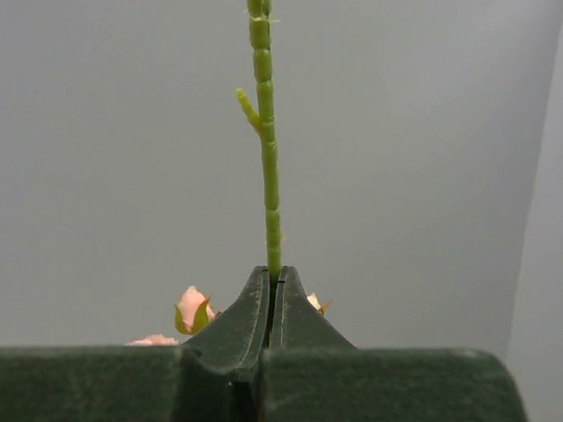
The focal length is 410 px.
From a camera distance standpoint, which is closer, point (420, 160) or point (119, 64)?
point (119, 64)

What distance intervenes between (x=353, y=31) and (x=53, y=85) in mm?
389

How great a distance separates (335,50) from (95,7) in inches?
11.90

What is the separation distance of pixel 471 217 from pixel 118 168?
20.01 inches

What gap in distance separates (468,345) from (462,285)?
100 millimetres

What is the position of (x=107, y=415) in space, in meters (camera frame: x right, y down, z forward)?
(-0.013, 0.016, 0.031)

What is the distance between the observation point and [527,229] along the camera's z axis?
0.62 metres

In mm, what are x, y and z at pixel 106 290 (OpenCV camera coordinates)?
(-238, 109, 559)

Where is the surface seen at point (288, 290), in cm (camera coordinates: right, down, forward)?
(0.2, 2.3, 11.5)

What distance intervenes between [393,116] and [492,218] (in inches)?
8.69

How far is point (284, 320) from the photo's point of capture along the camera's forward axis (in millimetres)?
93

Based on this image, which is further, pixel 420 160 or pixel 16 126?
pixel 420 160

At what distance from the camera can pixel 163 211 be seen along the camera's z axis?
1.818ft

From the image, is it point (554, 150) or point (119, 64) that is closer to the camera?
point (119, 64)

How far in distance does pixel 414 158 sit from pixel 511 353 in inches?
13.73

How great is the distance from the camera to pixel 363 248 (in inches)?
23.25

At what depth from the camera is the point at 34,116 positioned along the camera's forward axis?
51.6 cm

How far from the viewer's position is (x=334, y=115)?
1.848 ft

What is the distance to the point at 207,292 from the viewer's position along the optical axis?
0.57 metres

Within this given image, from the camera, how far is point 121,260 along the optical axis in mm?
557

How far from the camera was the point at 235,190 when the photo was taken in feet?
1.84
